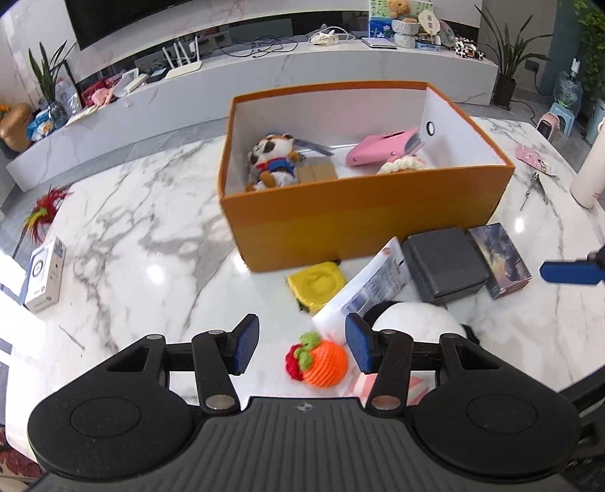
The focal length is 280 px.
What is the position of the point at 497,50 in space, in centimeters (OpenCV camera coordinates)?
(123.2, -128.0, 111.9)

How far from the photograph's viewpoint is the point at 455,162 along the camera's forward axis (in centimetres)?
33.7

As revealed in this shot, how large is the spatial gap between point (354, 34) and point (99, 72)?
1.560m

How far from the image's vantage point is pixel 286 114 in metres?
0.369

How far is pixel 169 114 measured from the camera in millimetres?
1252

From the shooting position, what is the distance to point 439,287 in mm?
243

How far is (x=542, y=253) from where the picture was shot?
11.40 inches

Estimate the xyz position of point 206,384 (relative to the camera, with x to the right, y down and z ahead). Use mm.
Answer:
(-27, 36, 68)

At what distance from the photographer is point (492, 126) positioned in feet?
1.553

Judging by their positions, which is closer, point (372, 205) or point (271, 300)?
point (372, 205)

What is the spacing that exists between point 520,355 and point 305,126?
1.351ft

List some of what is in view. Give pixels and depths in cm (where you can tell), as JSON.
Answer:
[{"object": "white tube", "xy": [363, 288], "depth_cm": 24.6}, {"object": "dark card box", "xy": [499, 259], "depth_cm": 26.7}, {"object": "grey box", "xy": [444, 269], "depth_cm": 25.5}, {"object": "knitted cake", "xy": [401, 165]}, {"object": "pink packet", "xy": [535, 159], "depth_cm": 40.5}, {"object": "white bottle", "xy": [590, 170]}]

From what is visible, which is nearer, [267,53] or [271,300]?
[271,300]

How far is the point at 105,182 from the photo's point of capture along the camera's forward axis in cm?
46.0

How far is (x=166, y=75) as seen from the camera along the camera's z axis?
3.708 ft

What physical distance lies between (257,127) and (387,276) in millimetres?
276

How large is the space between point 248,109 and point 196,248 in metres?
0.202
